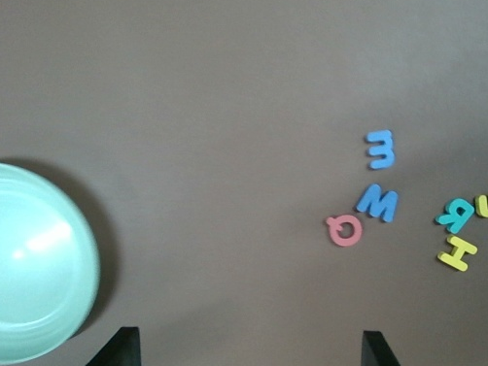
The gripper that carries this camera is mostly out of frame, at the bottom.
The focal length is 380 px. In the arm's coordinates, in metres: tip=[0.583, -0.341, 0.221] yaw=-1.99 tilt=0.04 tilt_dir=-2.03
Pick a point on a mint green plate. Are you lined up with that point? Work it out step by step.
Mint green plate: pixel (9, 261)
Where the gripper would land: (257, 247)
Error right in the image ≈ -0.251 m
Error up in the image ≈ -0.007 m
Image right, in the arm's axes = (cos(yaw), sin(yaw)) = (cos(-1.99), sin(-1.99)) = (-0.407, -0.913)
Image up, in the arm's axes = (-sin(yaw), cos(yaw)) = (0.913, -0.407)
Move = error right × image right + error up × image up = -0.251 × (-0.407, -0.913) + (-0.007) × (0.913, -0.407) = (0.096, 0.232) m
Target = tip + move = (0.583, -0.341) + (0.096, 0.232) = (0.679, -0.109) m
Distance to move = √(0.096² + 0.232²) = 0.251 m
Lined up (within 0.02 m)? 0.251 ≥ 0.02, so no
